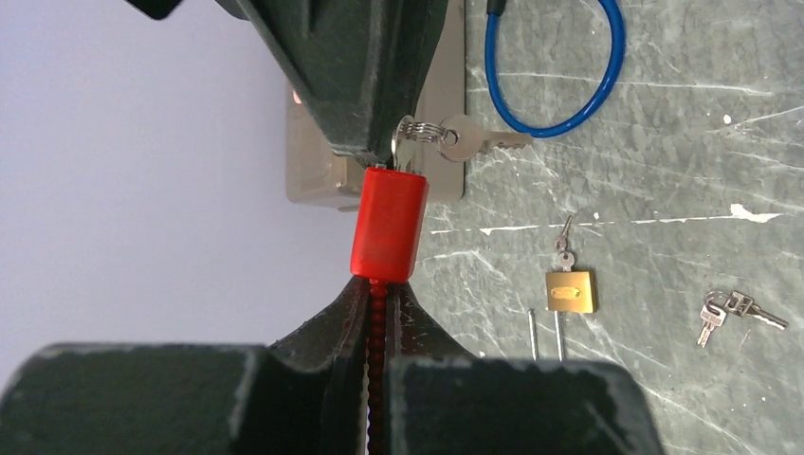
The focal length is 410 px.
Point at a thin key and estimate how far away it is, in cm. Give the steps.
Location: (713, 315)
Edges: (698, 344), (716, 307)
Apparent span = √((716 − 698)² + (344 − 307)²) = 41 px
Real span ≈ 3.7 cm
Depth = focal length × real span / apparent span = 410 × 3.7 / 41 = 37.0 cm
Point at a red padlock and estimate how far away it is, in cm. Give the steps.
Location: (394, 190)
Edges: (379, 281), (398, 171)
Apparent span = √((398 − 379)² + (281 − 171)²) = 112 px
Real span ≈ 3.0 cm
Depth = focal length × real span / apparent span = 410 × 3.0 / 112 = 11.0 cm
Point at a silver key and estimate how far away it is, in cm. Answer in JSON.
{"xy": [740, 305], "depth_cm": 34.0}
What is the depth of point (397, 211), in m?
0.11
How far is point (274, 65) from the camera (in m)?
0.71
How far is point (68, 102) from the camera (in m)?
0.55
